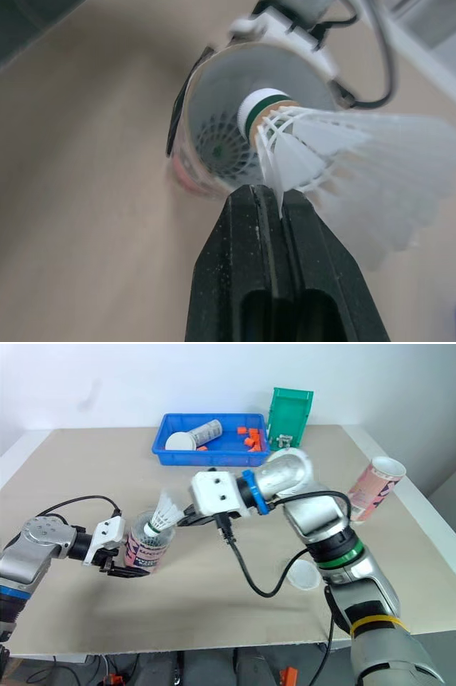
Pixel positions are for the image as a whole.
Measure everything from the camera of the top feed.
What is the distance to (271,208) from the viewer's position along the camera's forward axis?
7.5 centimetres

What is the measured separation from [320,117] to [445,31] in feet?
3.320

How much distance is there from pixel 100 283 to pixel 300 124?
6.29 inches

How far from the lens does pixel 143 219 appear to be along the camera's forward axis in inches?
8.73

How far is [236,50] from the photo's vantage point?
136mm

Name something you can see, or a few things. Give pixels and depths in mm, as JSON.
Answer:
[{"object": "shuttlecock", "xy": [339, 164], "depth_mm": 108}]

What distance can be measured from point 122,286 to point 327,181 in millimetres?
150

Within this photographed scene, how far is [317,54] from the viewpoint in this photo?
0.205m

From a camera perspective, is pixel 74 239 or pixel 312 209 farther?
pixel 74 239

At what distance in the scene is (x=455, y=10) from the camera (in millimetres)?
804

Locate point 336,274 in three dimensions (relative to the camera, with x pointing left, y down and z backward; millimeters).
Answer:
(-21, 20, -60)

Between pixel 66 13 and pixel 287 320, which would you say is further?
pixel 66 13

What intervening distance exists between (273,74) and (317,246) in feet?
0.350

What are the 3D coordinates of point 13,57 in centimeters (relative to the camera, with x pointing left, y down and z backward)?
(15.4, -8.2, -22.4)

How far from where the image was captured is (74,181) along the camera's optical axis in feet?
0.684

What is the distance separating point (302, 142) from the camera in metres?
0.105

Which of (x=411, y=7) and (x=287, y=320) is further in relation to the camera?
(x=411, y=7)

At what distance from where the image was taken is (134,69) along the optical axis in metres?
0.267
